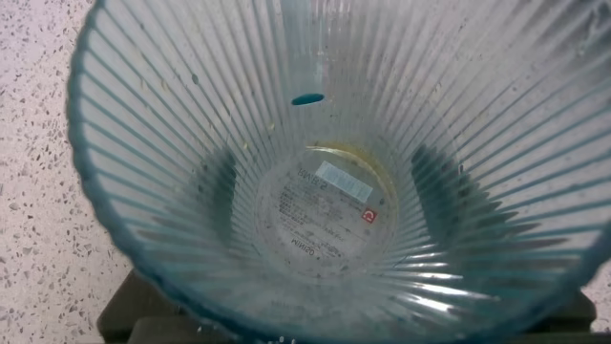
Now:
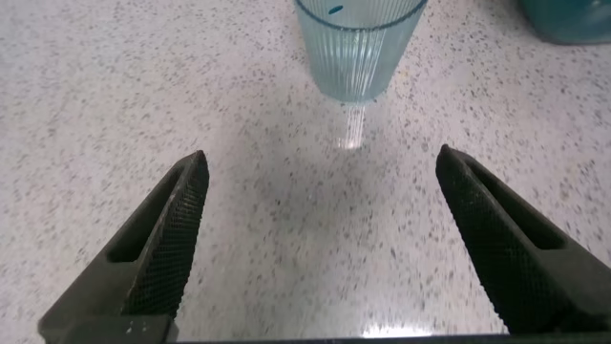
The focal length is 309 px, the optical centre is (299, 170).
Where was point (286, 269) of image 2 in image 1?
out of view
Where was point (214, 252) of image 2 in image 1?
out of view
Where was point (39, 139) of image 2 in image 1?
out of view
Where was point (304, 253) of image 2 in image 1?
out of view
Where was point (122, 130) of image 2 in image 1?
out of view
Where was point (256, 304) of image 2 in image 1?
out of view
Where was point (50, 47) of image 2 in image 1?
out of view
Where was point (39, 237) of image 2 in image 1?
out of view
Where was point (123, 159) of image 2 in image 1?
out of view
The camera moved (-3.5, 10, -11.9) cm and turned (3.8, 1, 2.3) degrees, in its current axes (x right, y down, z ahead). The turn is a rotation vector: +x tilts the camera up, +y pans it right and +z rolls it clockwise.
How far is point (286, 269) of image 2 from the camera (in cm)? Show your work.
Match in image 1: out of view, so can't triangulate
Depth by eye ≈ 24.4 cm
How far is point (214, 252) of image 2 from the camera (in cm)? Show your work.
Match in image 1: out of view, so can't triangulate
Depth by eye ≈ 25.4 cm
